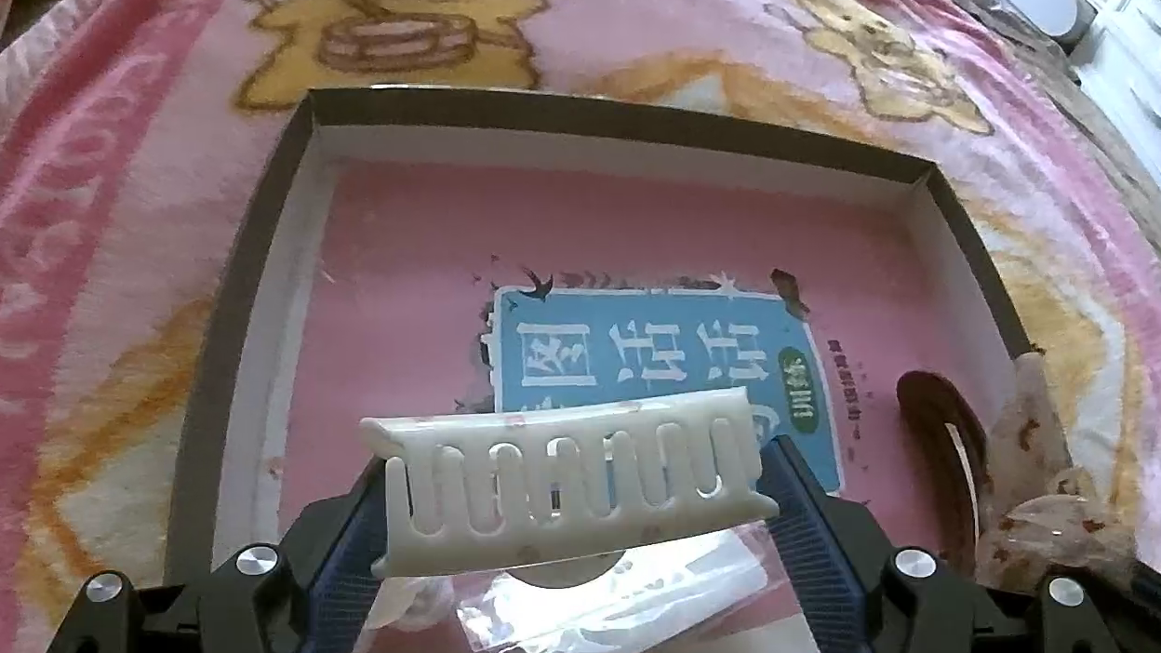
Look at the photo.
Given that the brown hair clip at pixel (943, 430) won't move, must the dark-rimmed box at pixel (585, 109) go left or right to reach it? right
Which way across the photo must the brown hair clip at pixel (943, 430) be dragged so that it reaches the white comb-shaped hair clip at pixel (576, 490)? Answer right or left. left
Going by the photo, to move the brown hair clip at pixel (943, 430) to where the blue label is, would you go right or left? left
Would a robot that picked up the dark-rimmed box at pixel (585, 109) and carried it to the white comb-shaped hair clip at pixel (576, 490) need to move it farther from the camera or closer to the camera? closer
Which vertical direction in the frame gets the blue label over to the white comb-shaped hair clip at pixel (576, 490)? down
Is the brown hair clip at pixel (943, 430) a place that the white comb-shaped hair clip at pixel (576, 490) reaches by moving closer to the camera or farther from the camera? farther
